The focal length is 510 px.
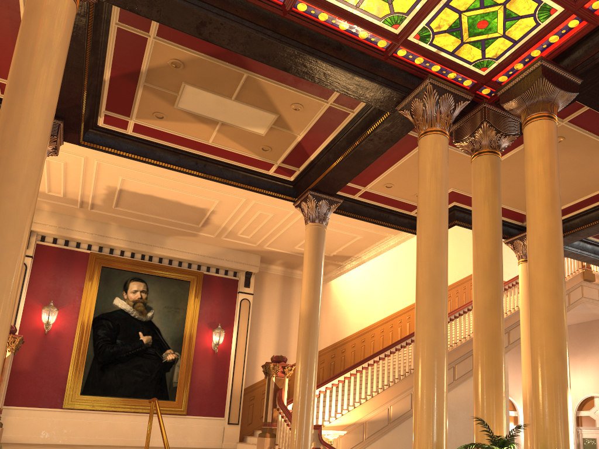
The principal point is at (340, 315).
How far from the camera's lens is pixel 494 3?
509cm

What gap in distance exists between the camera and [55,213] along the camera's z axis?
35.6ft

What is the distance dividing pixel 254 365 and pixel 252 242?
3146 mm

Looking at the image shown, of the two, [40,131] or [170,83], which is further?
[170,83]

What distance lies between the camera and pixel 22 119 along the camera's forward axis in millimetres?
3770

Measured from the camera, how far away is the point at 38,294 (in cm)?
1077

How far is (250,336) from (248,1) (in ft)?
29.2

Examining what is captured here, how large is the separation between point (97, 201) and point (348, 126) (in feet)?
19.3

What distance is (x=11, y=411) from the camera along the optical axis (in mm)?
10181

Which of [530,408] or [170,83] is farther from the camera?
[530,408]

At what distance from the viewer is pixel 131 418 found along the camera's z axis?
11.2m

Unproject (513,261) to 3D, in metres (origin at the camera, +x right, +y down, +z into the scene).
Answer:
(6.25, -1.92, 18.31)

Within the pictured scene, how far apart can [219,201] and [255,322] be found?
4043 millimetres

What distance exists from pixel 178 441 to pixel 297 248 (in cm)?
522

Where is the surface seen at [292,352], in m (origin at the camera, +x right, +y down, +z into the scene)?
(-1.25, 0.99, 13.56)

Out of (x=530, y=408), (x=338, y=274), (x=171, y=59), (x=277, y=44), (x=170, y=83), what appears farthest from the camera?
(x=338, y=274)

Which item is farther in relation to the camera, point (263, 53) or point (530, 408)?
point (530, 408)

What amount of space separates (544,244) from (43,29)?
481 centimetres

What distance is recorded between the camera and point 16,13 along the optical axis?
5480 millimetres

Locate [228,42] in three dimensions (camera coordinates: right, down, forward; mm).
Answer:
(-1211, -2867, 5356)

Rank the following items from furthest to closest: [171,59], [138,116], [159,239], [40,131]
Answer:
[159,239], [138,116], [171,59], [40,131]

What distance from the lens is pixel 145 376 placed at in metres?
11.5

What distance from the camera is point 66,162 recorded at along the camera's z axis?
8776 millimetres
